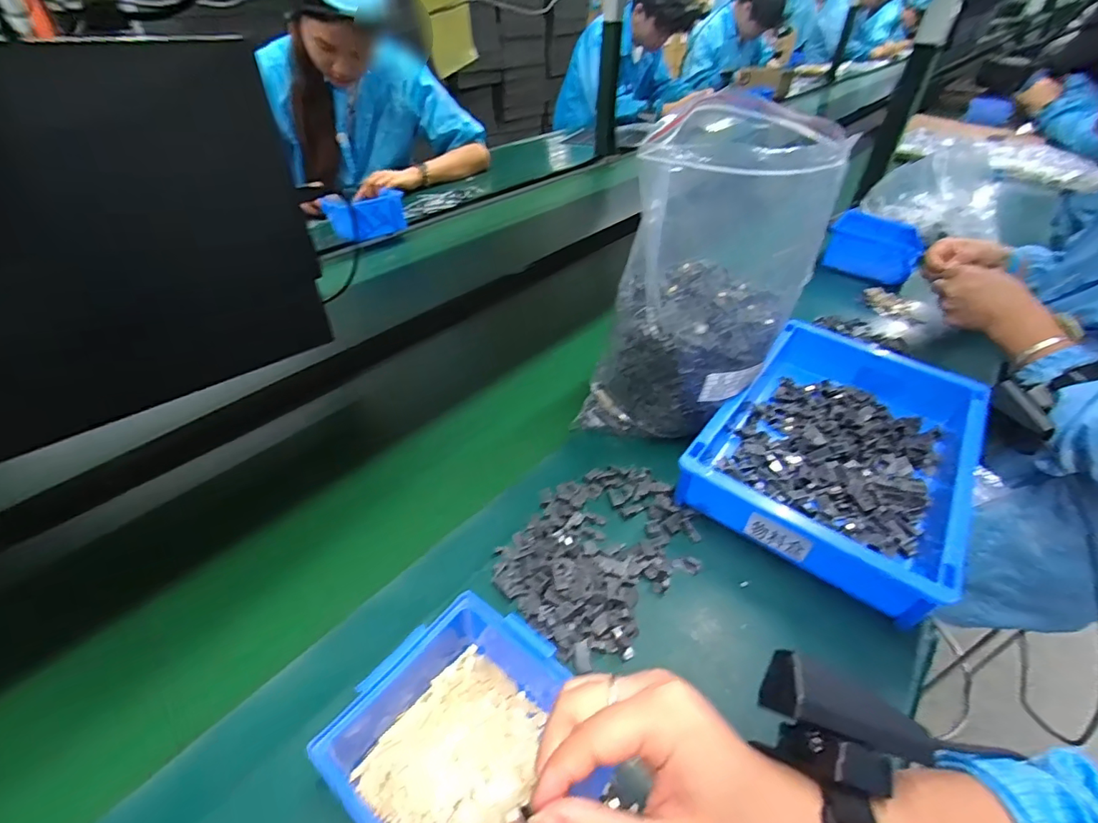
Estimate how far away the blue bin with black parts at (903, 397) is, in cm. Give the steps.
Edges: (692, 441), (963, 590)
Physical span ≈ 30.9 cm
Span in the image = √((963 − 692)² + (590 − 441)²) = 309 px
Focal length ≈ 500 px
Distance = focal length × physical span / span in the image = 500 × 30.9 / 309 = 50.0 cm
